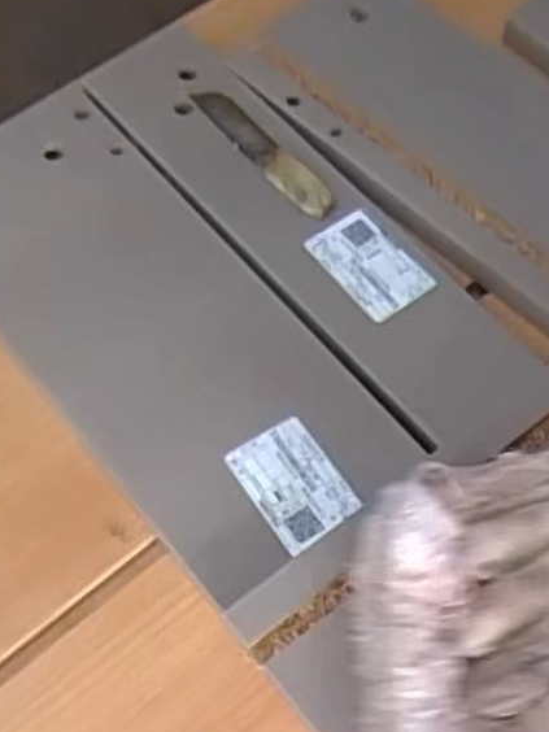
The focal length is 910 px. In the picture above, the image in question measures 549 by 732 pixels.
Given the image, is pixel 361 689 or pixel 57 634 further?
pixel 57 634

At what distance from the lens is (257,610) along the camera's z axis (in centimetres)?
36.1

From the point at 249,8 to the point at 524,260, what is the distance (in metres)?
0.226

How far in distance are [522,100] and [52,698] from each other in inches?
15.94

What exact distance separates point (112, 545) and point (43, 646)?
54 mm

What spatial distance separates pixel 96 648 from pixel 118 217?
0.728ft

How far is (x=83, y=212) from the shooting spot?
0.488 meters

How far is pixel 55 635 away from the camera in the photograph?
39.2cm

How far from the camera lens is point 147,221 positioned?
1.587 ft

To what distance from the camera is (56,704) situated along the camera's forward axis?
1.216 ft

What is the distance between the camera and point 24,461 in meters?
0.435

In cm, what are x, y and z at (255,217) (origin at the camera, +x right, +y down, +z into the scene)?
(-1.0, -7.5, 48.3)

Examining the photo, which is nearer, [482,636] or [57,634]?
[482,636]

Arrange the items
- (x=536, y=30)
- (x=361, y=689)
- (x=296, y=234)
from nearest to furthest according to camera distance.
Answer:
(x=361, y=689) < (x=296, y=234) < (x=536, y=30)

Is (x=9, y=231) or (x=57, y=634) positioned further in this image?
(x=9, y=231)

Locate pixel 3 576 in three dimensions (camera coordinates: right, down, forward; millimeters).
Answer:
(-123, 96, 405)

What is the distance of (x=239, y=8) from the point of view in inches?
22.33

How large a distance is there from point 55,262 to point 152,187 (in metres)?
0.065

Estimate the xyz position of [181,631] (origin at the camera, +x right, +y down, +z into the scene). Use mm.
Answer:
(-41, 117, 388)

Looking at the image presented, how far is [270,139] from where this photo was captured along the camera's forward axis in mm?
510

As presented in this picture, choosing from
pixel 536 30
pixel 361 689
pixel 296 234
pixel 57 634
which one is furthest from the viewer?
pixel 536 30

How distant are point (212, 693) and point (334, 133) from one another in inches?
11.94

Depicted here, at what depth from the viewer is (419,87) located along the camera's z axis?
1.741 feet
